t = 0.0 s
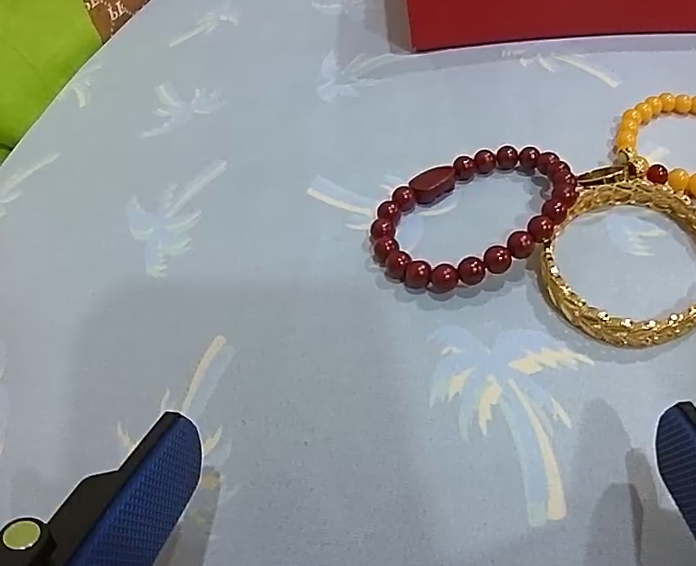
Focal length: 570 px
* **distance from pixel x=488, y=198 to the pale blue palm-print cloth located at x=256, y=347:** 0.086m
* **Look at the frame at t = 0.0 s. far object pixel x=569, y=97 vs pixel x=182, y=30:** pixel x=182, y=30
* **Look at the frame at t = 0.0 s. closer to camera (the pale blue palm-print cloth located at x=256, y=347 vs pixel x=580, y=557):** pixel x=580, y=557
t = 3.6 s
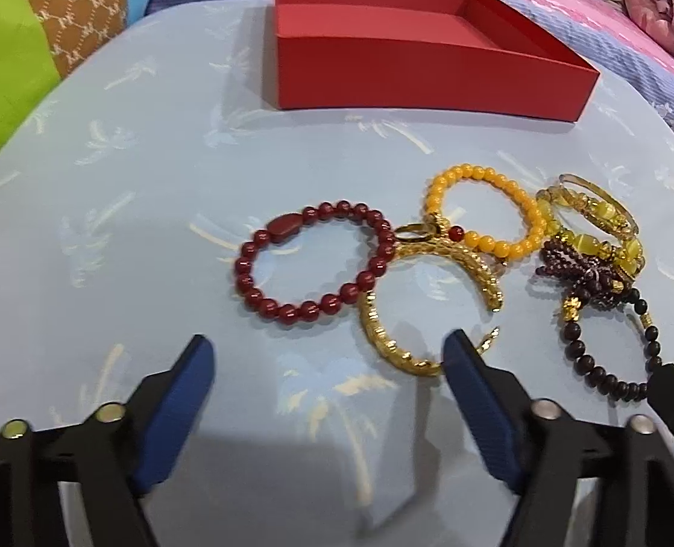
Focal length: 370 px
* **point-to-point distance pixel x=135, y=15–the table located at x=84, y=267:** 0.380m
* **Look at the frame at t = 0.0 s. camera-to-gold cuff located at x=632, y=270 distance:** 0.149m
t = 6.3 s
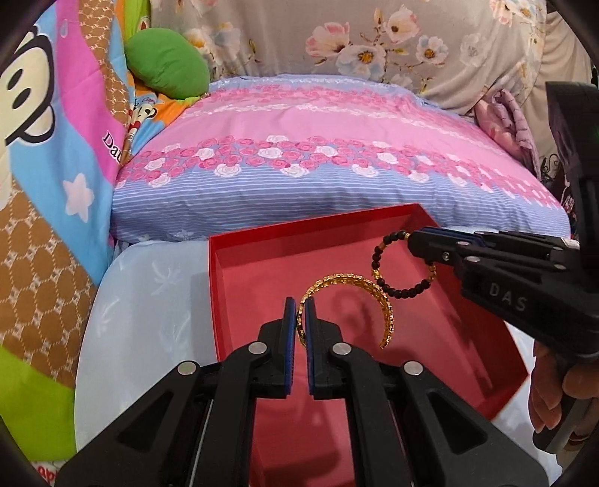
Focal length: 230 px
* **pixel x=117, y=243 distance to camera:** 0.293m
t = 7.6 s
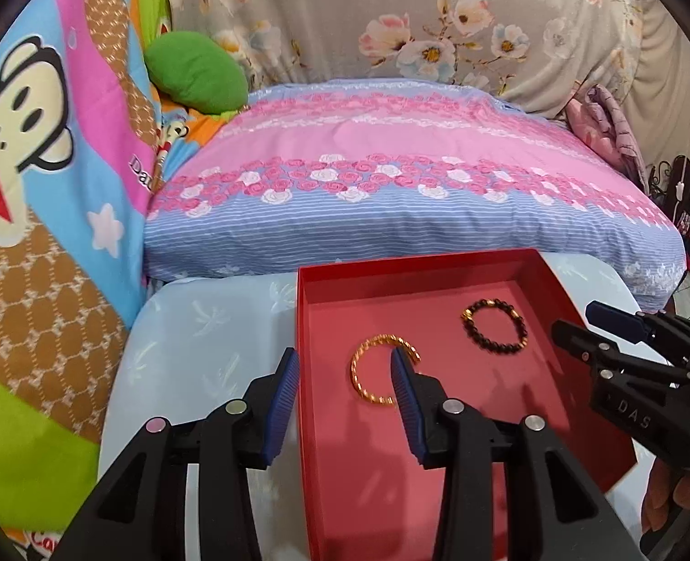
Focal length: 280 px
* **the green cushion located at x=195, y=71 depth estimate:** 0.463m
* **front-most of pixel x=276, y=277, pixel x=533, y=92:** pixel x=276, y=277
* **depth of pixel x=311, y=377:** 0.211m
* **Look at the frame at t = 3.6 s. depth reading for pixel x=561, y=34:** 0.376m
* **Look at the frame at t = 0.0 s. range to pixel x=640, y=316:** 0.140m
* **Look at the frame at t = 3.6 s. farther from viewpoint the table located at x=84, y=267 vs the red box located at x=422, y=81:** the red box
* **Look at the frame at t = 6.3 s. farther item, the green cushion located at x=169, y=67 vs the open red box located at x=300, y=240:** the green cushion
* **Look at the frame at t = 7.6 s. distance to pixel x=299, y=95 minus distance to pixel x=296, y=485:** 0.554m
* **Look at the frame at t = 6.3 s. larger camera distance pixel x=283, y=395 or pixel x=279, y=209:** pixel x=279, y=209
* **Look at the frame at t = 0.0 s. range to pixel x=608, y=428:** 0.123m
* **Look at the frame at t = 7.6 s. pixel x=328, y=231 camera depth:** 0.306m
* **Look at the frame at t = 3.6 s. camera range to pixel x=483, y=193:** 0.181m
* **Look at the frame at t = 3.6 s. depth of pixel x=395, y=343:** 0.133m
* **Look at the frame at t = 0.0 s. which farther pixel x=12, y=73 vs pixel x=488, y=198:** pixel x=12, y=73
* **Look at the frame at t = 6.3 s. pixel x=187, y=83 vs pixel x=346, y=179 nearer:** pixel x=346, y=179
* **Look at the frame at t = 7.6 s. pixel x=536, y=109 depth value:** 0.753m
